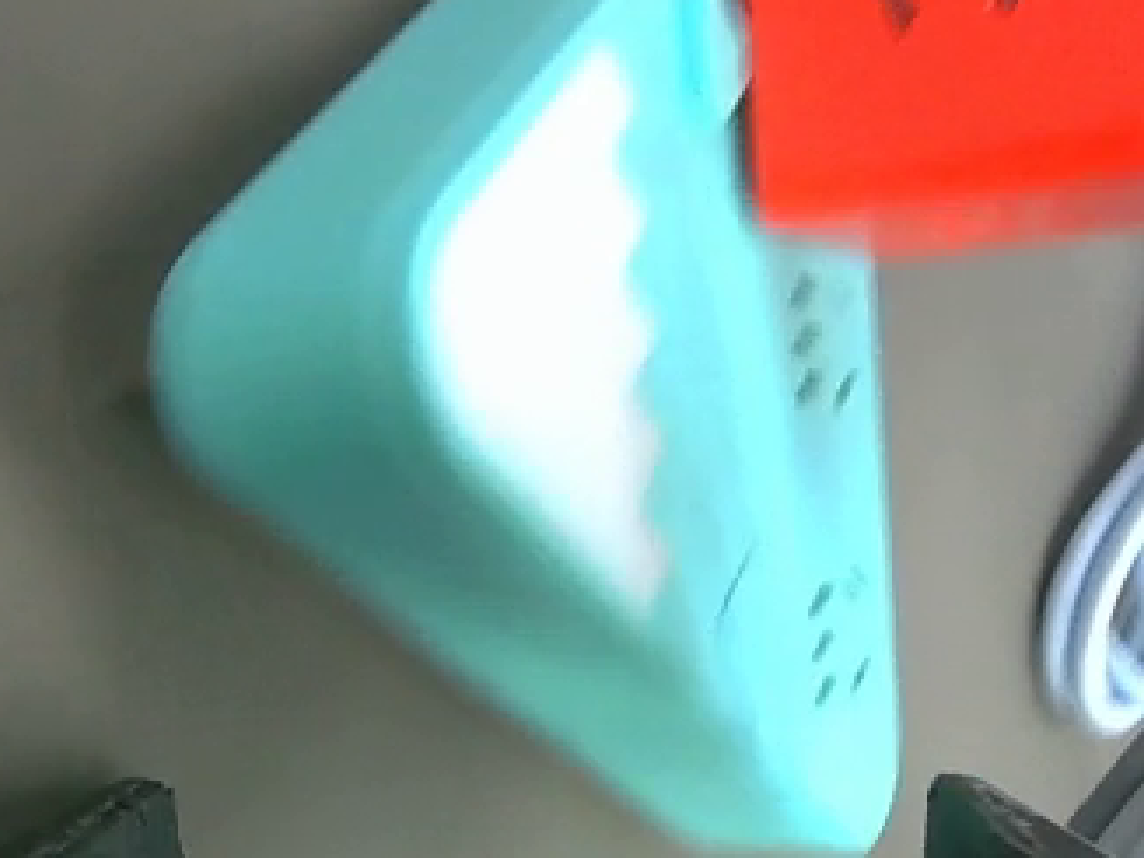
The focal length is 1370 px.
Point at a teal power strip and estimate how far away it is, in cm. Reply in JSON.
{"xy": [495, 351], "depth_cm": 12.3}
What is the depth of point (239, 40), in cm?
15.8
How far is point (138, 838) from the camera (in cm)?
13.7
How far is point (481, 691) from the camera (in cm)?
19.0
